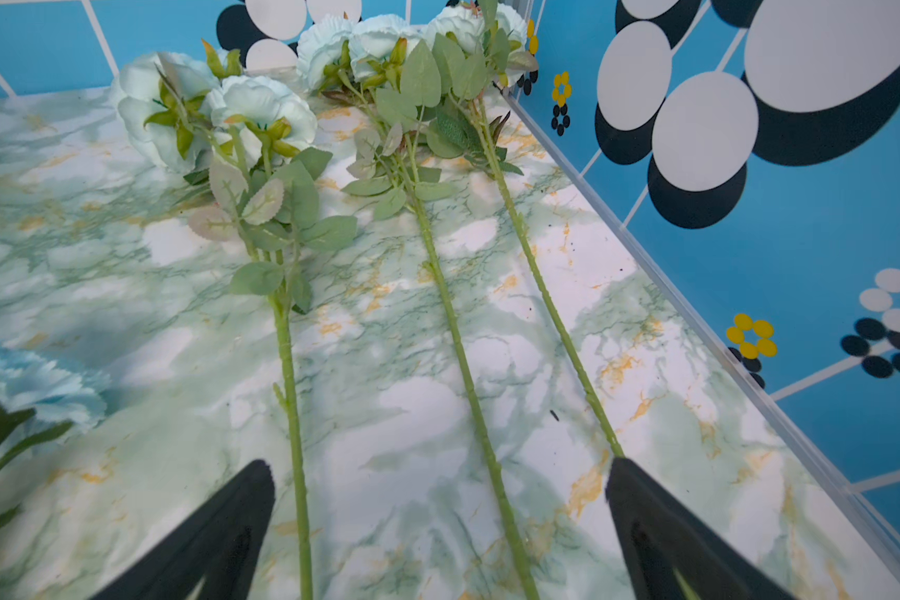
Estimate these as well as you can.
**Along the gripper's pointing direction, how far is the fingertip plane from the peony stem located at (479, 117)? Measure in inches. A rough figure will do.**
Approx. 11 in.

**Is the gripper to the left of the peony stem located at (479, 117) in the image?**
Yes.

